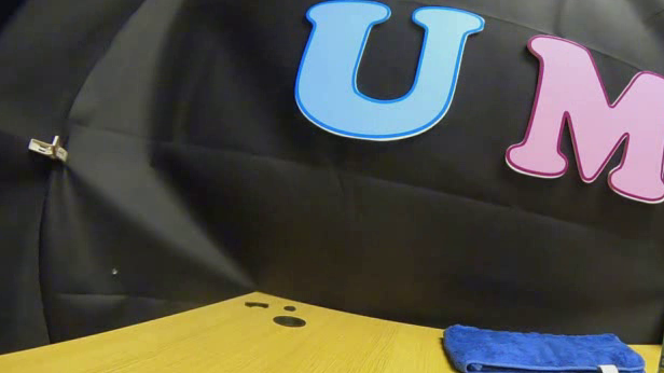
Tell me if the spot at pixel (543,53) is farther away than the spot at pixel (177,157).
No.
dist the spot at pixel (543,53) to the spot at pixel (223,120)? Reply in plain English.
I get 25.4 inches.
Estimate the camera's range to the spot at pixel (259,223). Reply in plain English.
The camera is 26.6 inches from the spot at pixel (259,223).
I'm wondering how far the spot at pixel (566,335) is from the spot at pixel (369,264). Reply in plain English.
17.3 inches
Please tell me the depth of the spot at pixel (369,264) as seen from the camera. Reply in plain English.
25.0 inches from the camera.
Distance of the spot at pixel (223,120) from the lens? Reply in plain English.
I'd estimate 26.3 inches.
